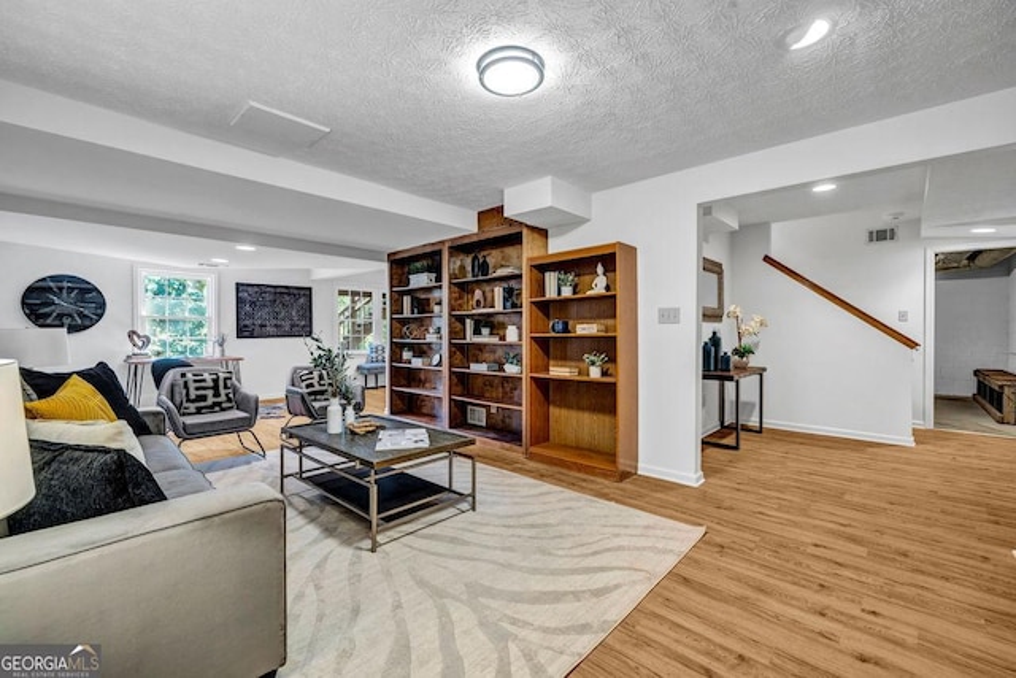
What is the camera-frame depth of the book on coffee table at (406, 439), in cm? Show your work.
Opposite edges: (375, 442), (429, 439)
Actual size across the view ≈ 33.8 cm
Size in the image = √((429 − 375)² + (442 − 439)²) = 54 px
Focal length ≈ 450 px
Depth = focal length × actual size ÷ size in the image = 450 × 33.8 ÷ 54 = 281.7 cm
